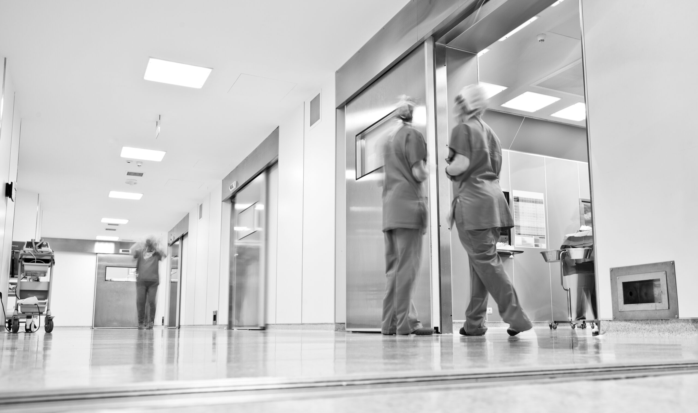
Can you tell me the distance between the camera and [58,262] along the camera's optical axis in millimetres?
18672

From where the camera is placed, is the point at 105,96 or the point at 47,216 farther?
the point at 47,216

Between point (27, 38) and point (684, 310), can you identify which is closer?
point (684, 310)

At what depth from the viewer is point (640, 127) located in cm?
305

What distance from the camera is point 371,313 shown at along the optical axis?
5.34m

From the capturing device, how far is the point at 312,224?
6875 mm

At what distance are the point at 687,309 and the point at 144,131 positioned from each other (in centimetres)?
790

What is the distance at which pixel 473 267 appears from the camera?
3334mm

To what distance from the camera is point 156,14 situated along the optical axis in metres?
5.35

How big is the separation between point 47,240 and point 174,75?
14.2m

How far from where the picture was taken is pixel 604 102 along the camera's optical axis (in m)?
3.30

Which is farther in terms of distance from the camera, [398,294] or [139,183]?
[139,183]

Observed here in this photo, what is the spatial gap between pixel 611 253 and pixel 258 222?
265 inches

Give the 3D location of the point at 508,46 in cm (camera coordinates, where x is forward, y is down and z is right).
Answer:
(573, -163, 163)

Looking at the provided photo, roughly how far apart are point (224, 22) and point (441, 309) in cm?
344

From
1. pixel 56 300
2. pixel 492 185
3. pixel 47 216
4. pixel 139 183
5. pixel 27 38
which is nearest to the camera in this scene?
pixel 492 185

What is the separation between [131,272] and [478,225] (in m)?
18.2

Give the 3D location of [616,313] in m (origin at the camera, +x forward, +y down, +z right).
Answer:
(3.12, 0.59, 1.48)

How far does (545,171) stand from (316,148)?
3.10m

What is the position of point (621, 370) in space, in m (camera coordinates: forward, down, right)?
(1.14, 0.33, 0.55)

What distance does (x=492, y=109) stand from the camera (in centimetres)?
718

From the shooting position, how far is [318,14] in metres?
5.38

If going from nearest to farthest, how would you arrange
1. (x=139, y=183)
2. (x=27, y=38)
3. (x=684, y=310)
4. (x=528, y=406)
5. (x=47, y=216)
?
(x=528, y=406) < (x=684, y=310) < (x=27, y=38) < (x=139, y=183) < (x=47, y=216)
